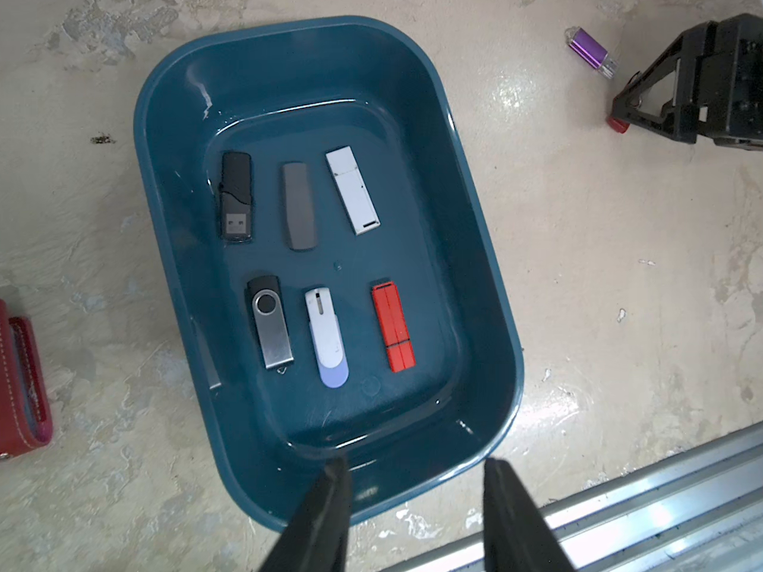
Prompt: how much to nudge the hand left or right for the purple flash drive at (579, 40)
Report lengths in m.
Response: Right by 0.13 m.

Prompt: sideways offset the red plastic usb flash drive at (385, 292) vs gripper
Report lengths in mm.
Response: Left by 25 mm.

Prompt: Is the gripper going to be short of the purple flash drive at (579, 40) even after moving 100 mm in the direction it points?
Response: Yep.

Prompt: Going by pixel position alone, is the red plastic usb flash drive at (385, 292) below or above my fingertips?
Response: Above.

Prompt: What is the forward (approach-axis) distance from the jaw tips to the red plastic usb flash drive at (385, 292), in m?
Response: ~0.17 m.

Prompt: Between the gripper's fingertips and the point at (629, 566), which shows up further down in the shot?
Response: The point at (629, 566).

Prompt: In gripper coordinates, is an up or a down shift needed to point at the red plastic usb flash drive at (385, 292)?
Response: Down.

